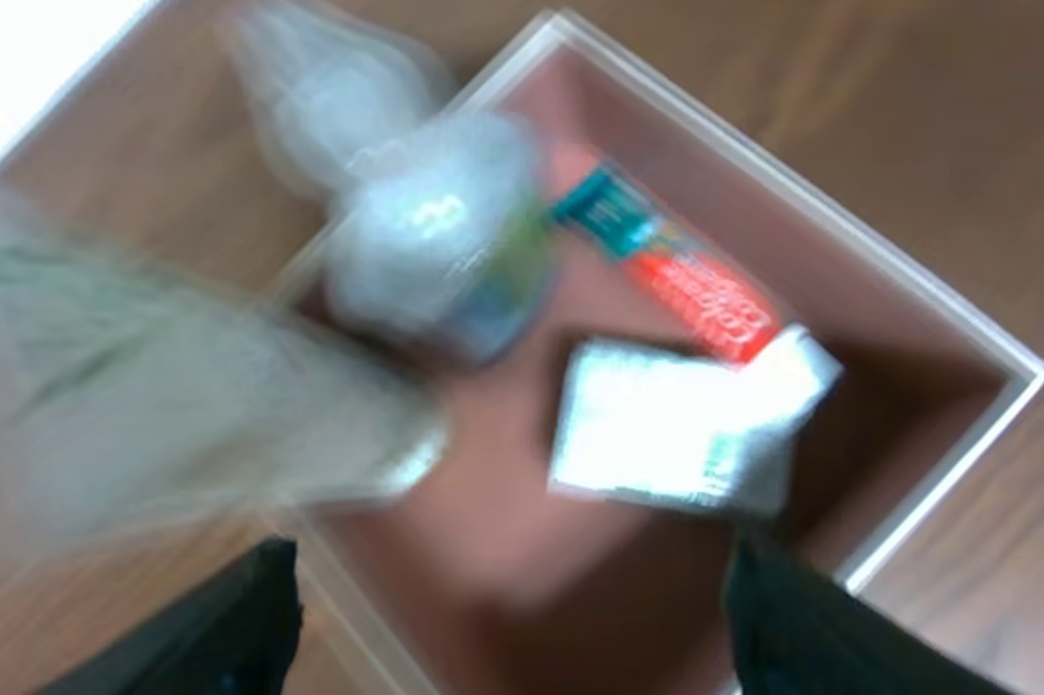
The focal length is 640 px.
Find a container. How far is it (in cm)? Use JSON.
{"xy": [968, 323], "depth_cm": 17.4}
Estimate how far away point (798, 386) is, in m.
0.243
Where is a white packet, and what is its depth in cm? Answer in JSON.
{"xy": [672, 430], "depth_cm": 24.3}
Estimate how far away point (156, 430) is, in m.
0.120
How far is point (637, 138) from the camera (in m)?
0.238
